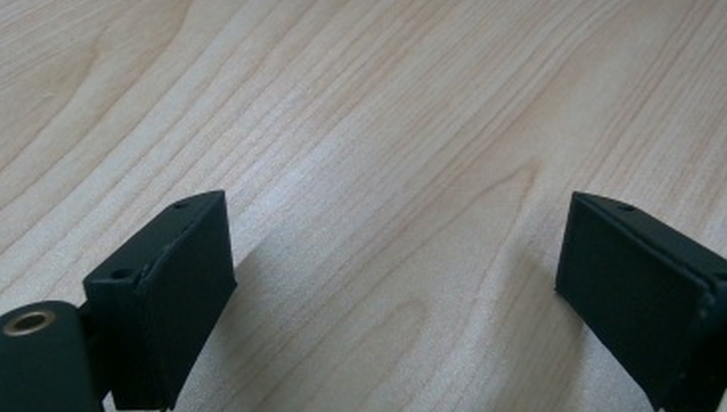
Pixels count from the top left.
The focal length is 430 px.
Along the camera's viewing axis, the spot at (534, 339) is 10 centimetres out.
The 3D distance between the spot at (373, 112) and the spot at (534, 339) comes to 7 centimetres.
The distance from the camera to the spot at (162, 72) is 13 centimetres.
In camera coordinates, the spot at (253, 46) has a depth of 14 centimetres.
